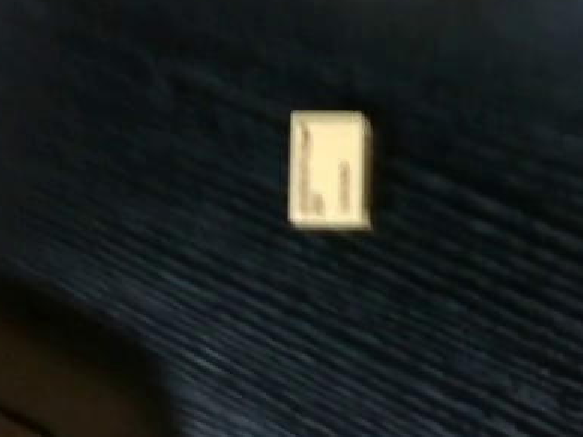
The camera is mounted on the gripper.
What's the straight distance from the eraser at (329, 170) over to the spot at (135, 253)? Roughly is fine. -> My estimate is 7cm.
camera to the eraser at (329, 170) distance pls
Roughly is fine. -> It's about 28cm away.
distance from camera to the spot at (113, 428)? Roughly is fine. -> That's 31cm.
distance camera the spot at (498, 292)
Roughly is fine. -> It's 27cm away.
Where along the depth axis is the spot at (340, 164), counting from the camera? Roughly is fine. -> Looks like 28cm.
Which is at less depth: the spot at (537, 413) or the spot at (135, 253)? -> The spot at (537, 413) is nearer.
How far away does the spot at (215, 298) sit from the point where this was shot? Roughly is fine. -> Somewhere near 30cm.
